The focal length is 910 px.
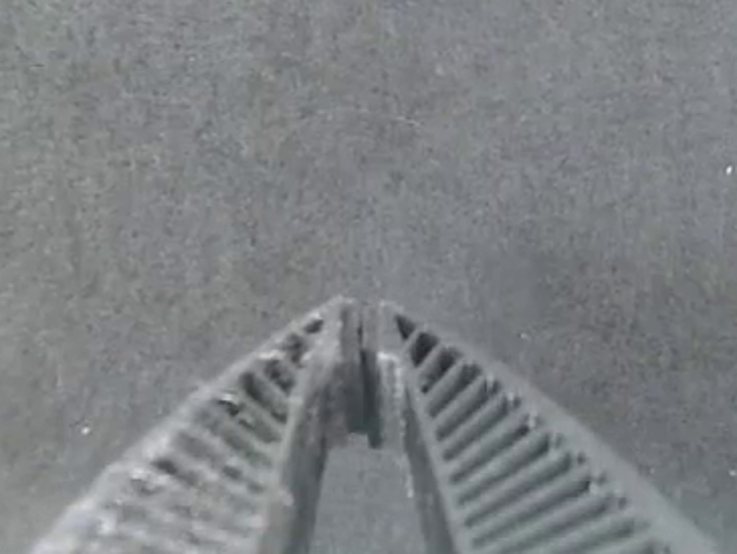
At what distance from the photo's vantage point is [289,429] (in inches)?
4.22

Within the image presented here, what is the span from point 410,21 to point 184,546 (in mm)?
129

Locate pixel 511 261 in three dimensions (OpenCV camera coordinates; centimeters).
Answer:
(2.8, -0.3, 17.9)

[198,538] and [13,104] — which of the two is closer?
[198,538]

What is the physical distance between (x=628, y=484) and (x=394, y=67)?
0.378ft

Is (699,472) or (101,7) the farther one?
(101,7)

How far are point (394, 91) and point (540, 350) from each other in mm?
60

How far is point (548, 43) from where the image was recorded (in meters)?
0.188

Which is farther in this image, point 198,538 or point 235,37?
point 235,37

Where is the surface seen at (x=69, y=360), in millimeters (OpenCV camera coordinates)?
(-55, 15, 176)

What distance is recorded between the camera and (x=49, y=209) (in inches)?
7.15

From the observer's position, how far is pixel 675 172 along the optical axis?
0.182 metres

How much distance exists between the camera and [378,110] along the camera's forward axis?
186 mm

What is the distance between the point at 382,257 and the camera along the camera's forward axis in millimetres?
179

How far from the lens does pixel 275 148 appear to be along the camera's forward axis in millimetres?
184

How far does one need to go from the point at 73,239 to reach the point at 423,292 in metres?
0.068

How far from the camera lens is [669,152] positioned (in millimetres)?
183

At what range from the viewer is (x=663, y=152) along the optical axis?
0.183 m

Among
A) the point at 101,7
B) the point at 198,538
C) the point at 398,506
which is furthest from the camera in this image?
the point at 101,7

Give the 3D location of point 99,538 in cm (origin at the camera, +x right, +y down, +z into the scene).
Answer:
(-2.5, 2.5, 9.2)

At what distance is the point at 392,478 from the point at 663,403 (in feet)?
0.174

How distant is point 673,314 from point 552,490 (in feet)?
0.298

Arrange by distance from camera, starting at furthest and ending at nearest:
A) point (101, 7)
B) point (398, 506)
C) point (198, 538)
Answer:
point (101, 7) → point (398, 506) → point (198, 538)
